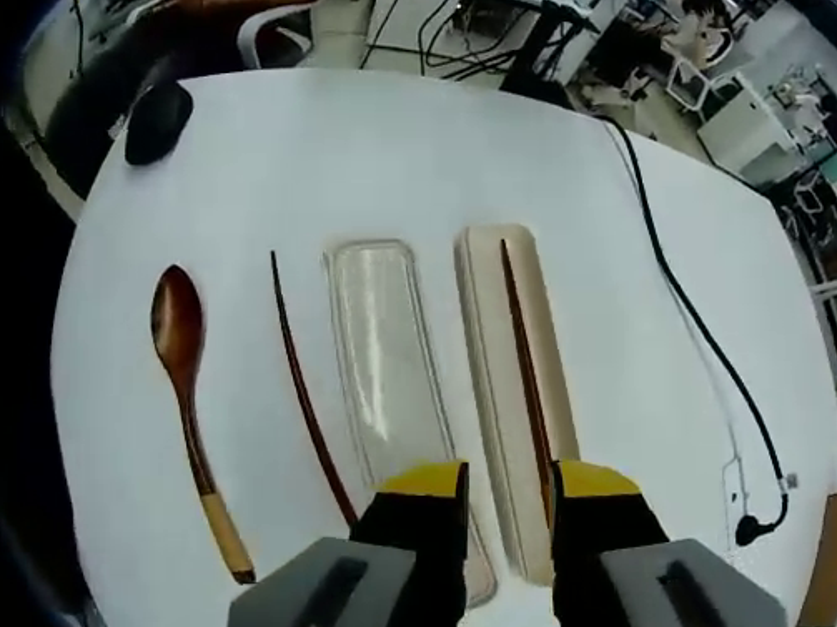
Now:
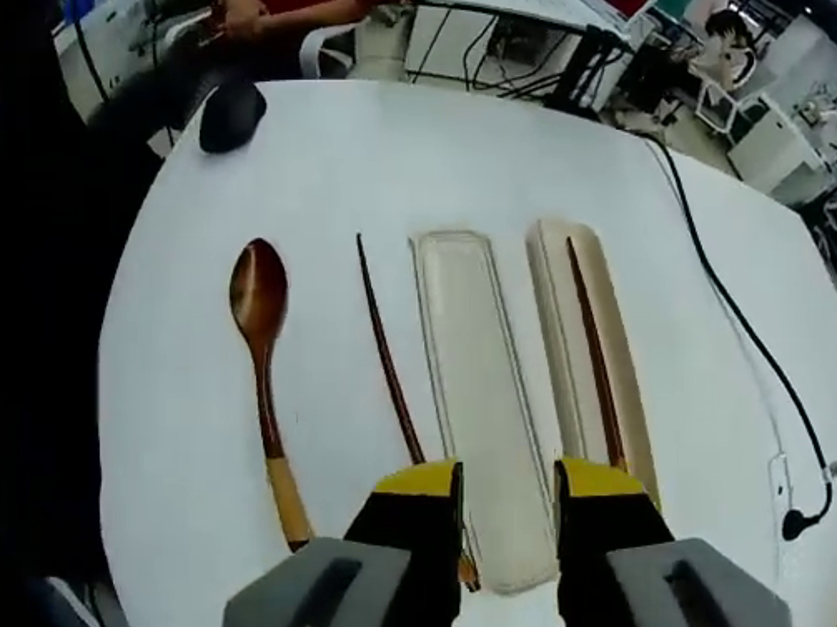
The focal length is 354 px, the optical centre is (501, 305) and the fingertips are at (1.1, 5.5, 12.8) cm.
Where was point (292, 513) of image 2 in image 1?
[231, 548]
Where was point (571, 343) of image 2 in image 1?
[498, 353]
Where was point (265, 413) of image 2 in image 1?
[192, 447]
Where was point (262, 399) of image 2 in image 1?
[187, 433]
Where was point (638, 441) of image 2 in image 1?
[567, 452]
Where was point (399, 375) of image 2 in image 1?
[313, 401]
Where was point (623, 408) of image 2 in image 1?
[552, 420]
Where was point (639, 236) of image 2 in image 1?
[587, 230]
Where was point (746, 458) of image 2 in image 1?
[697, 462]
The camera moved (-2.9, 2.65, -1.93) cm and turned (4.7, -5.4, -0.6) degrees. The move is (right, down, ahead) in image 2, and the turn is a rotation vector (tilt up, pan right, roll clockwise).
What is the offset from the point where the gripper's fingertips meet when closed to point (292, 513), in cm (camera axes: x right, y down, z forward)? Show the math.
Same point in image 1: (231, 548)
Lens distortion: too large to triangulate
Depth by eye ≈ 13.3 cm
Right of the camera ≈ -10.7 cm
Down from the camera ≈ 10.6 cm
Offset = (right, down, depth) - fingertips = (-10.7, 10.6, 13.3) - (1.1, 5.5, 12.8) = (-11.8, 5.1, 0.5) cm
Between the fingers? no
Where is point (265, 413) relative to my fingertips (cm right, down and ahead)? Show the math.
Same point in image 1: (192, 447)
Lens distortion: too large to triangulate
Depth by eye ≈ 15.0 cm
Right of the camera ≈ -12.5 cm
Down from the camera ≈ 5.7 cm
Offset = (right, down, depth) - fingertips = (-12.5, 5.7, 15.0) - (1.1, 5.5, 12.8) = (-13.6, 0.2, 2.2) cm
Between the fingers? no
